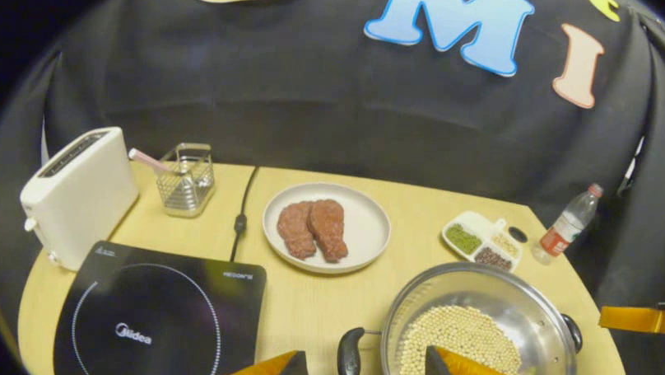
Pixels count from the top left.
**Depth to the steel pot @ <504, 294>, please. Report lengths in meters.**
0.287

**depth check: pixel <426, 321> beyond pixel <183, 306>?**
yep

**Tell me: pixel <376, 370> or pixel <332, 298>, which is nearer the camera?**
pixel <376, 370>

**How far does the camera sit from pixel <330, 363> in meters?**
0.233

